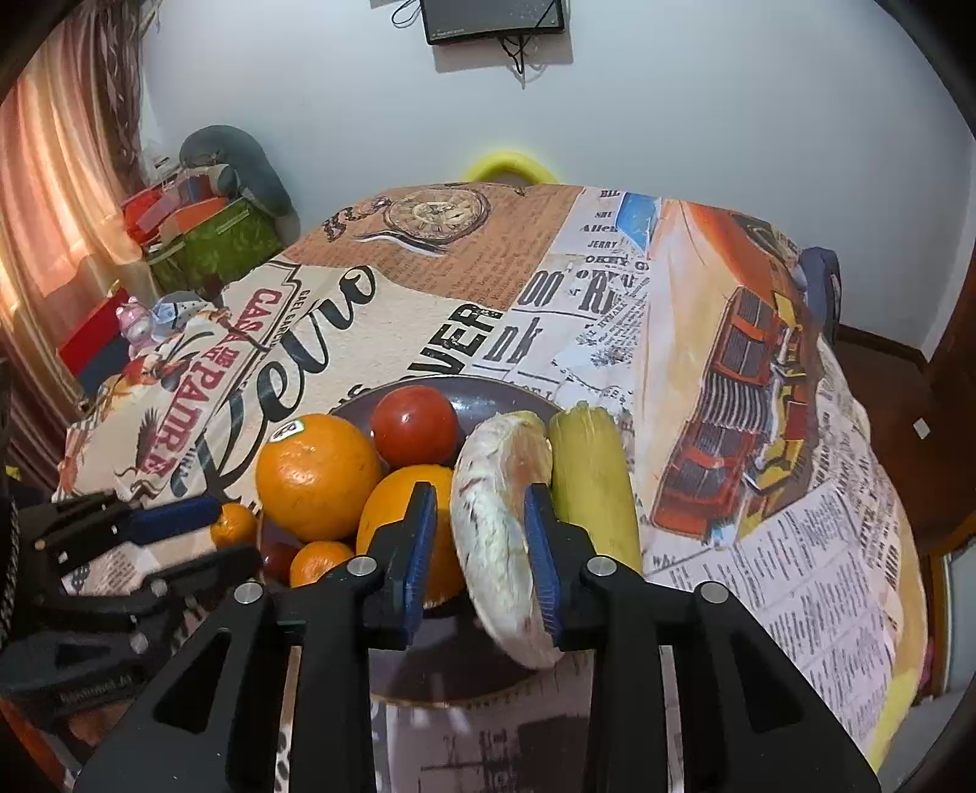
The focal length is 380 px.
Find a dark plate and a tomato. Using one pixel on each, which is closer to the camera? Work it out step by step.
Dark plate: at (452, 662), depth ≈ 14.0 cm
Tomato: at (415, 422), depth ≈ 19.5 cm
Compare the depths: 14.0 < 19.5
Answer: dark plate
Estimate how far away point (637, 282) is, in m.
0.31
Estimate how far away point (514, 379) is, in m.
0.27
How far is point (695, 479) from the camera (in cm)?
18.8
